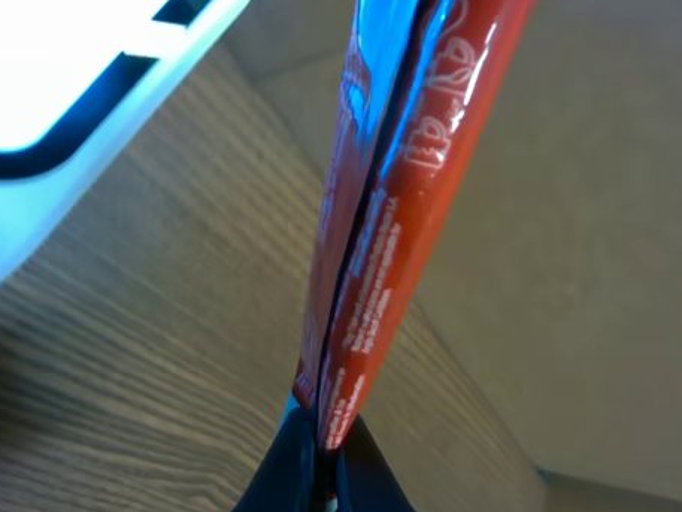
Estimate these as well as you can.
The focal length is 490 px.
camera-to-surface at column 172, row 372 distance: 18.7 cm
camera-to-surface at column 318, row 67 distance: 22.5 cm
camera-to-surface at column 487, row 182 distance: 25.3 cm
camera-to-surface at column 305, row 236 distance: 25.4 cm
camera-to-surface at column 9, row 202 distance: 8.7 cm
